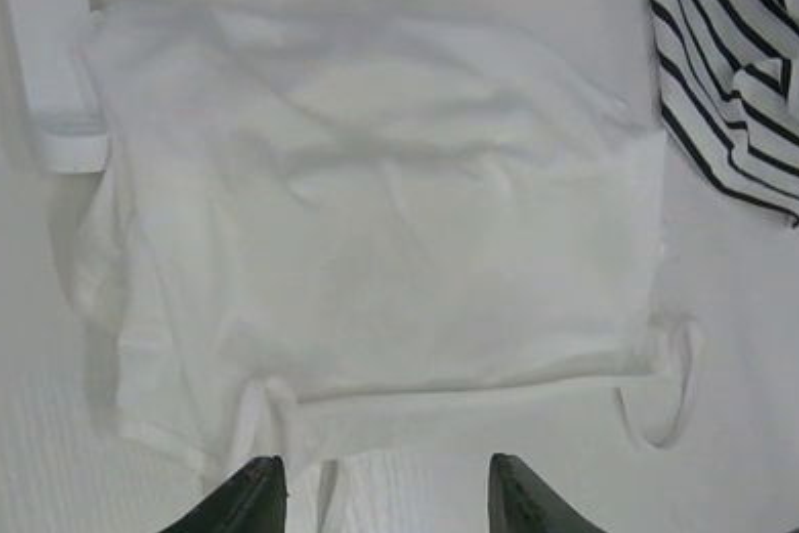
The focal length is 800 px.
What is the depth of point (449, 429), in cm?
37.9
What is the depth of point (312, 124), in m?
0.339
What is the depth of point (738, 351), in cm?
46.4
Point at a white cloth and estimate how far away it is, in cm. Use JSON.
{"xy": [371, 228], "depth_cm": 34.8}
